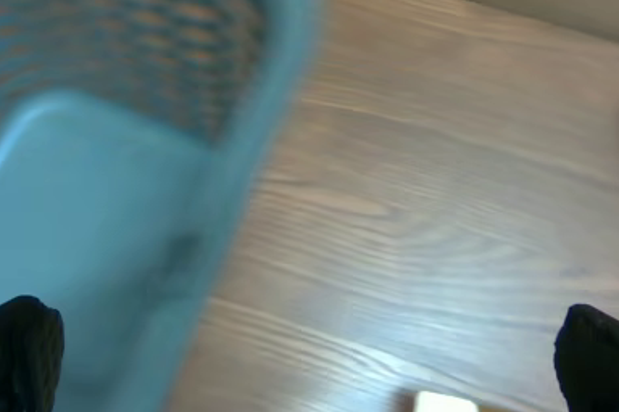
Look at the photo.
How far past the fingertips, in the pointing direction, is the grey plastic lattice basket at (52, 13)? 11.8 inches.
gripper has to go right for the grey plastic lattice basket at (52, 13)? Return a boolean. False
